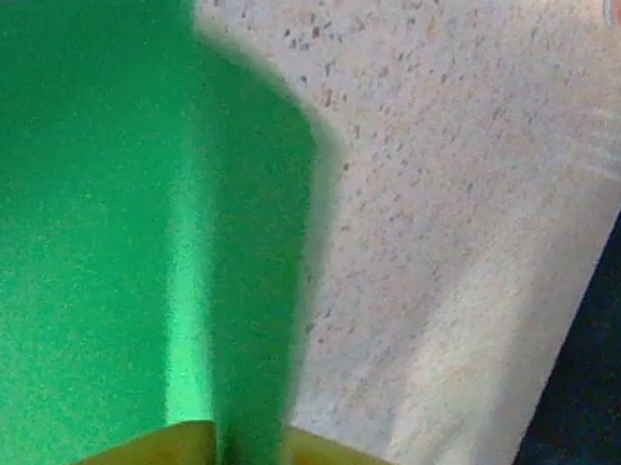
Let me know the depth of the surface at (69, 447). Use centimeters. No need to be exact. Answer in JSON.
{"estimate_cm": 14}
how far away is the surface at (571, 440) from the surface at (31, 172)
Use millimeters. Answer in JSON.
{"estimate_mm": 688}
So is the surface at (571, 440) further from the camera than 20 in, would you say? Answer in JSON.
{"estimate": true}
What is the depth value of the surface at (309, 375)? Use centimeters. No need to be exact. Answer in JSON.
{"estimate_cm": 24}
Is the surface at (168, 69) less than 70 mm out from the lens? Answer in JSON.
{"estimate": false}
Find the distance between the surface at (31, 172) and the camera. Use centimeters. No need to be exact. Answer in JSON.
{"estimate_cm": 11}
